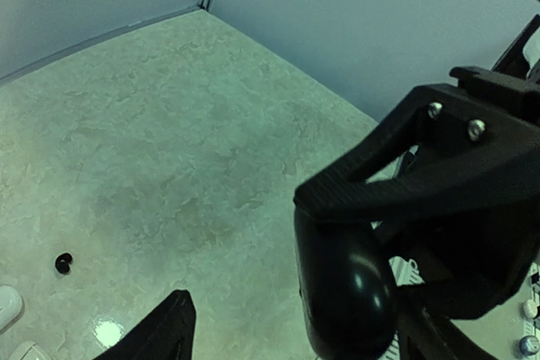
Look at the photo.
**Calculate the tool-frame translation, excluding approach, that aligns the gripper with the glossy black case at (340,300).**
1.3 centimetres right; 1.0 centimetres up

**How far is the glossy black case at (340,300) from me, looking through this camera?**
8.5 centimetres

